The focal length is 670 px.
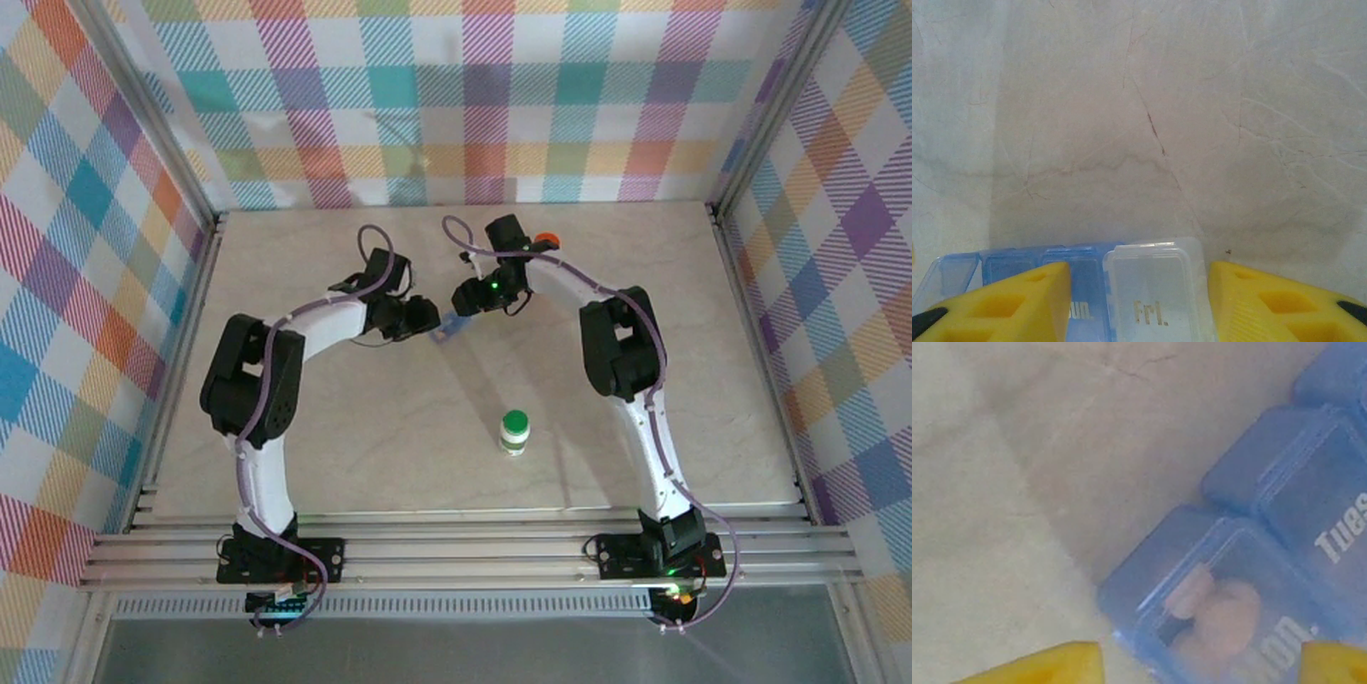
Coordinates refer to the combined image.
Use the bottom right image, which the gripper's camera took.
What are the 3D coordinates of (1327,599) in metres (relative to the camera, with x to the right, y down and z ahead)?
(0.035, 0.016, 0.124)

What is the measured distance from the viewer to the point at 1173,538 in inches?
4.77

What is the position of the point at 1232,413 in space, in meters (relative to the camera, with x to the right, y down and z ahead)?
(0.019, -0.020, 0.132)

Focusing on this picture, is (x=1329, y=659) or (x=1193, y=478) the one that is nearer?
(x=1329, y=659)

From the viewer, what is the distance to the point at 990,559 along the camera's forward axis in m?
0.118

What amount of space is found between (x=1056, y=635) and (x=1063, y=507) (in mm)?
24

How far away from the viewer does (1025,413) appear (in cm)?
11.5

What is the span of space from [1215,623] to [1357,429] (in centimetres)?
4.3

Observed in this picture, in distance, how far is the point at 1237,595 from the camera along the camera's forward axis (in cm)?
11.7

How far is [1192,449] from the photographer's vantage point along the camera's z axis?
0.130 metres

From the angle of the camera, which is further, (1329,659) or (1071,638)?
(1071,638)

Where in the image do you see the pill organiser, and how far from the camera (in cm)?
(1317, 525), 11.9 cm

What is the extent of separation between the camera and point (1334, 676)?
7.9 centimetres

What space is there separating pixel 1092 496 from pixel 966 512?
0.022 meters

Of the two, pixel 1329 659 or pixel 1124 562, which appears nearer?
pixel 1329 659

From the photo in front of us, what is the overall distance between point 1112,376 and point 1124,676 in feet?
0.189

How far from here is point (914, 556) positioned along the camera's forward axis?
0.370 feet

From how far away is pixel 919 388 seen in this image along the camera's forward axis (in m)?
0.107
